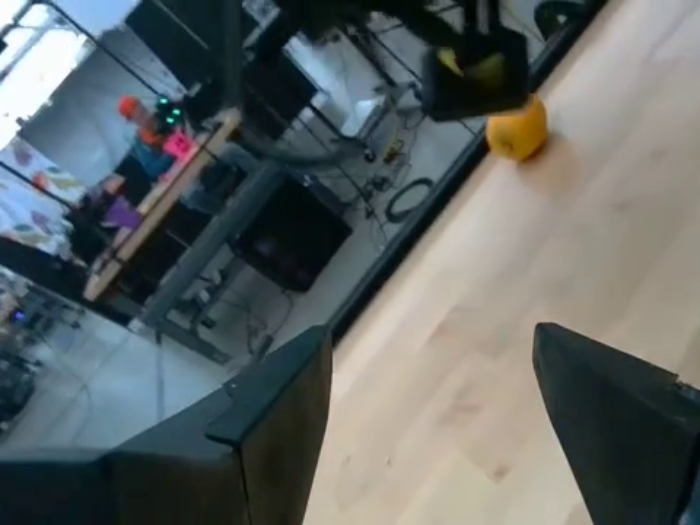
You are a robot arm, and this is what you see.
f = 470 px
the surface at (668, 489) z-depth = 0.06 m.
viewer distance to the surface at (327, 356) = 0.10 m.
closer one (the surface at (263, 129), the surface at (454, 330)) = The surface at (454, 330).
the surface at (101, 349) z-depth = 5.12 m.
